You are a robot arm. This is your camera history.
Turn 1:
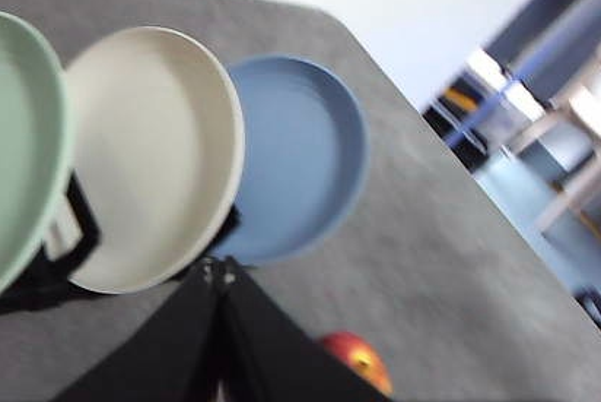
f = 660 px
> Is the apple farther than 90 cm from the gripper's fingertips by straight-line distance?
Nope.
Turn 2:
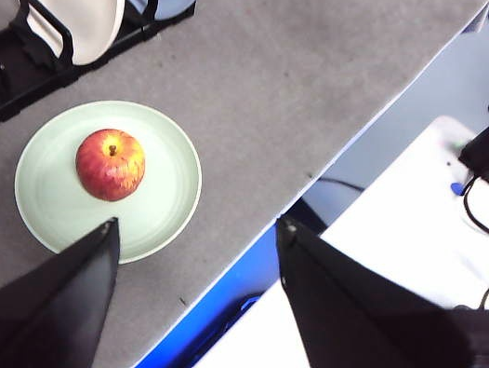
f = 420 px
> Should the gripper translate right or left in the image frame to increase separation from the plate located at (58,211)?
right
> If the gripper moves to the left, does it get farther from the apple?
Nope.
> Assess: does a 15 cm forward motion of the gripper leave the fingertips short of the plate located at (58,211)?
Yep.
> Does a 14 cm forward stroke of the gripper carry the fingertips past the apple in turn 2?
Nope.
